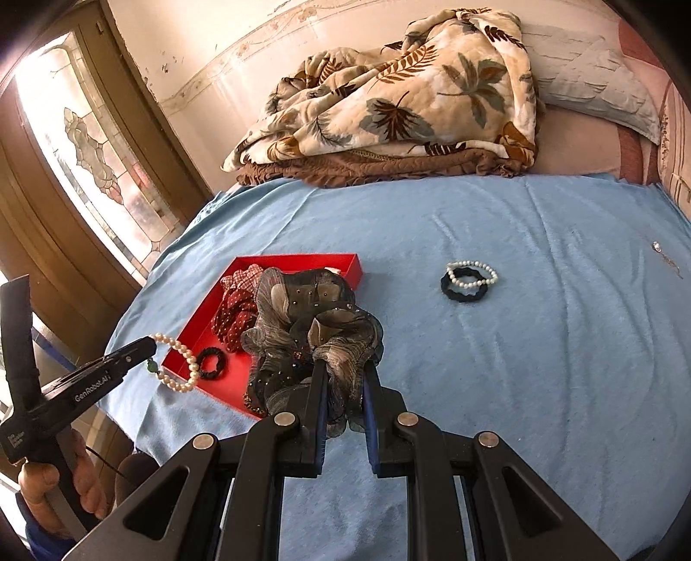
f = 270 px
In camera coordinates, point (274, 327) has a depth of 146 mm.
The 3D distance between point (274, 327) and point (480, 176) comes to 518 mm.
The real-world distance between point (131, 389) and point (235, 240) is approximately 404 mm.
Point (235, 240) sits 576 mm from the camera.
The distance between the lens and point (480, 176) is 449 mm.
Taking depth into account, point (361, 296) and point (499, 245) are 208 mm apart.
Seen from the camera, point (361, 296) lies at a depth of 340 mm.
